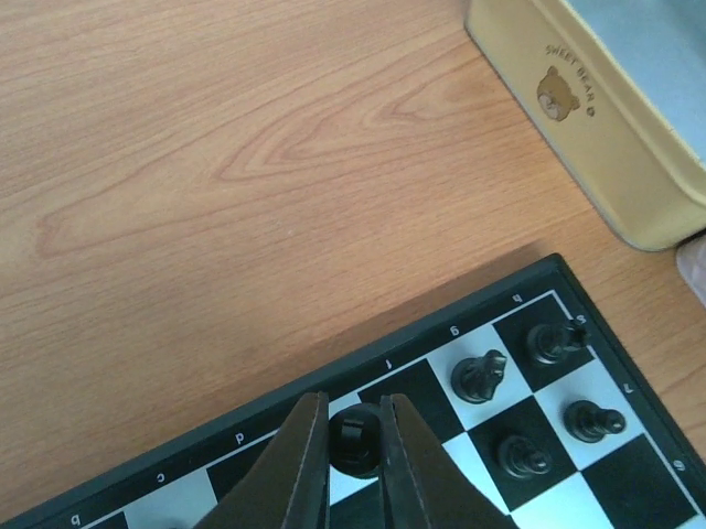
(1) Give me the depth of the pawn at (589, 423). Give it in inches. Round it. Reply in plain English.
Solution: The camera sees the pawn at (589, 423) at a depth of 6 inches.
